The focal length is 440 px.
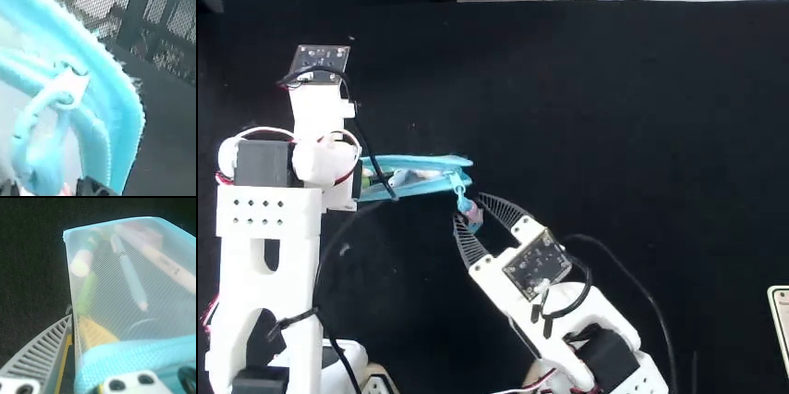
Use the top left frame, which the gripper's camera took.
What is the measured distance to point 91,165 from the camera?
14.6cm

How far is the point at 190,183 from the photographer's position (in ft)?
1.16

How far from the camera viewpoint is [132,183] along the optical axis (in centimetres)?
33.8

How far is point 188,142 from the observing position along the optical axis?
15.42 inches

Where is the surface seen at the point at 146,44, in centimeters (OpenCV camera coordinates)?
(5.8, -6.4, 53.6)

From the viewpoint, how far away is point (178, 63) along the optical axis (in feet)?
1.75

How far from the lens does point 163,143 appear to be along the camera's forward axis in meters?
0.38

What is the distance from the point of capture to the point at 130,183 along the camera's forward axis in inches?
13.28

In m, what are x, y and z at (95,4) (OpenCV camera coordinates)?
(-0.003, -0.116, 0.546)

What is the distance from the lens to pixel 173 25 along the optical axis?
510mm

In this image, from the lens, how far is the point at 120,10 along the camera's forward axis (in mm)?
532

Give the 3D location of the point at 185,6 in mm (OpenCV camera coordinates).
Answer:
(94, -99, 492)
